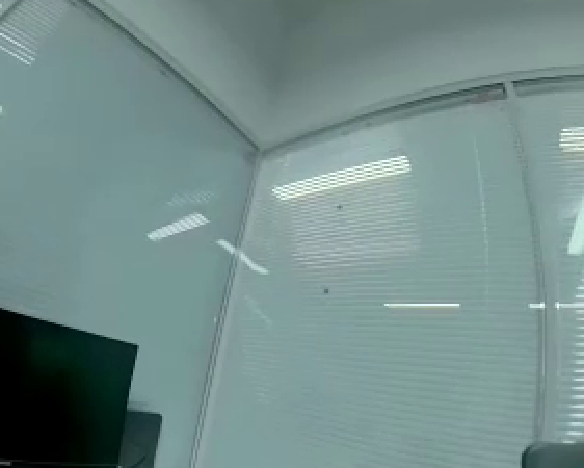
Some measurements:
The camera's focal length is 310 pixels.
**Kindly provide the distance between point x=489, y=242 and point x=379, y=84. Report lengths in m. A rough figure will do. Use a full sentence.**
The distance separating point x=489, y=242 and point x=379, y=84 is roughly 1.0 m.

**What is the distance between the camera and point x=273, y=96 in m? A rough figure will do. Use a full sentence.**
The image puts point x=273, y=96 at a depth of 2.0 m.

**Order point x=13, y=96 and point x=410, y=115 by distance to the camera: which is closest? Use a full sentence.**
Of point x=410, y=115 and point x=13, y=96, the one nearer the lens is point x=13, y=96.

